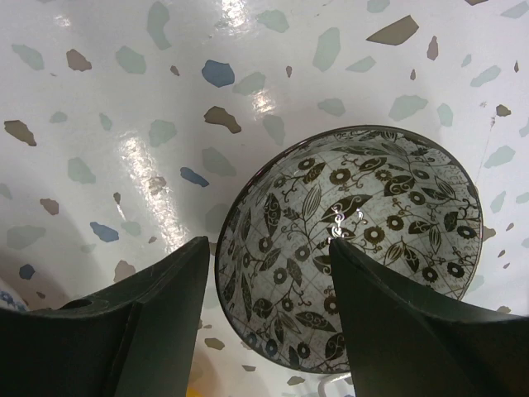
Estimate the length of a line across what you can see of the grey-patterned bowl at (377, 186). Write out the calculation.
True size ≈ 11.4 cm
Edges: (227, 317), (461, 167)
Apparent size = √((461 − 227)² + (317 − 167)²) = 278 px
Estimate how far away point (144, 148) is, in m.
0.165
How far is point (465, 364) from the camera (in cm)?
5.0
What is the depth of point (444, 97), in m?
0.177
